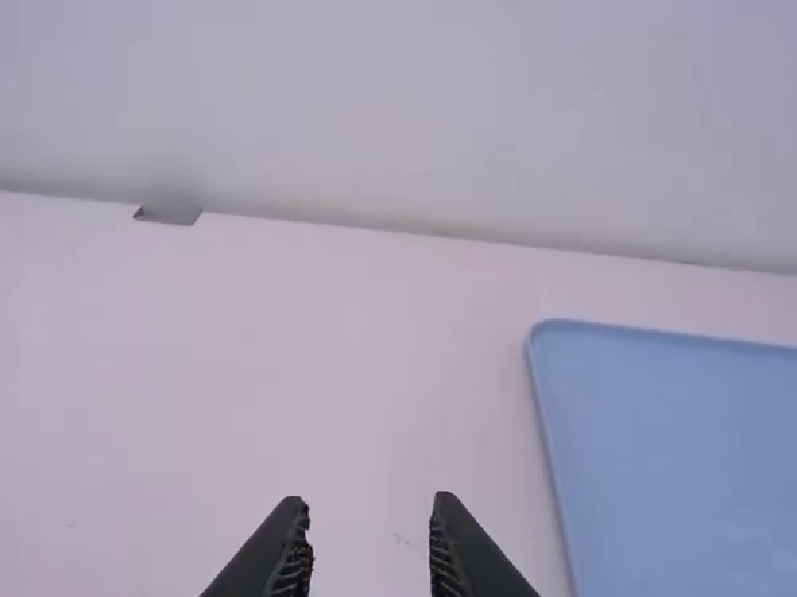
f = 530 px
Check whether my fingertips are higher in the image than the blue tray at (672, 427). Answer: No
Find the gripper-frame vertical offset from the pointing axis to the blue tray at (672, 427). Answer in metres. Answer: Down 0.160 m
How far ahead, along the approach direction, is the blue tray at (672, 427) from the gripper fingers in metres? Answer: About 0.246 m
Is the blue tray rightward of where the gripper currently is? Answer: Yes
